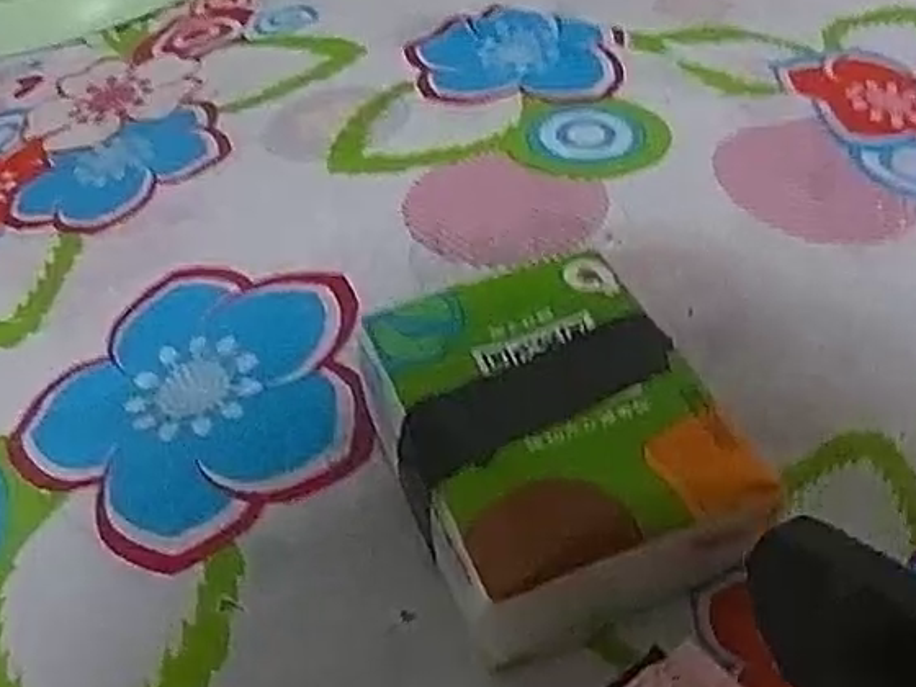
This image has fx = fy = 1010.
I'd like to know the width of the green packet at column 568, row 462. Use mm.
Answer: 54 mm
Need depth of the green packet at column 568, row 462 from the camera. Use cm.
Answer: 16.5 cm
